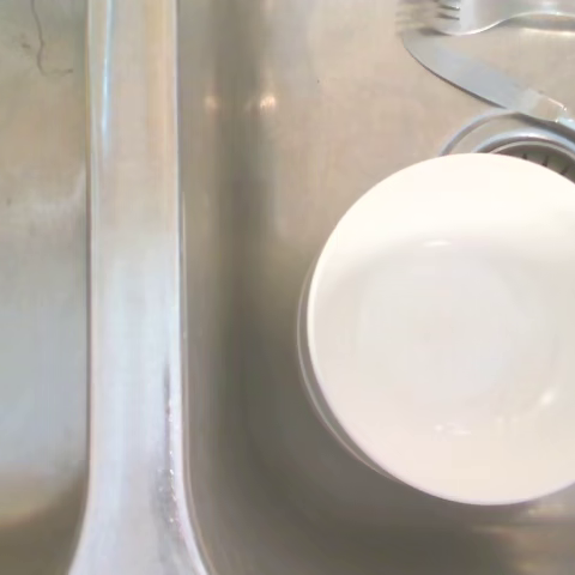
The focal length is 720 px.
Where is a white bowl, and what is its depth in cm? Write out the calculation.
Position in the image: (473, 314)
Edge pixels: (474, 155), (474, 502)
Size in pixels = 502 − 155 = 347 px
True size ≈ 13.8 cm
Distance from the camera = focal length × true size ÷ size in pixels = 720 × 13.8 ÷ 347 = 28.6 cm
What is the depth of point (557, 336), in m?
0.308
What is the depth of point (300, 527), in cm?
36.8
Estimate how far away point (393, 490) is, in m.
0.387
